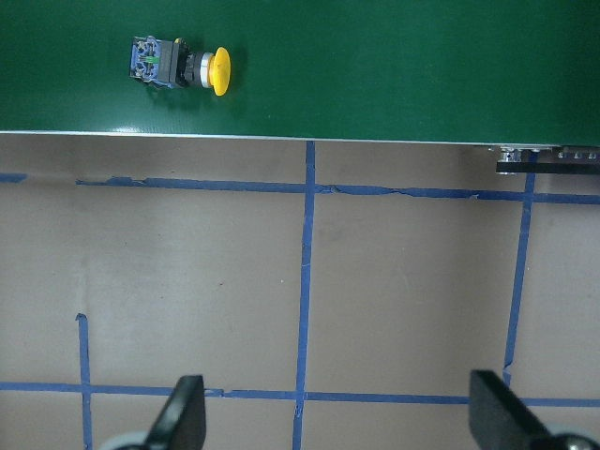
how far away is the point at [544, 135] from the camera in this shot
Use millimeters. Approx. 392 millimeters.
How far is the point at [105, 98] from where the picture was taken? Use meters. Approx. 0.384 meters.
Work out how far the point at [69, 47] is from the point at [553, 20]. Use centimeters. Approx. 42.2 centimeters.
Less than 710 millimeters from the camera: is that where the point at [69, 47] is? Yep.
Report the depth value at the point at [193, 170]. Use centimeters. Approx. 46.3 centimeters.
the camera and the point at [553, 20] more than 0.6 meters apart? Nope.
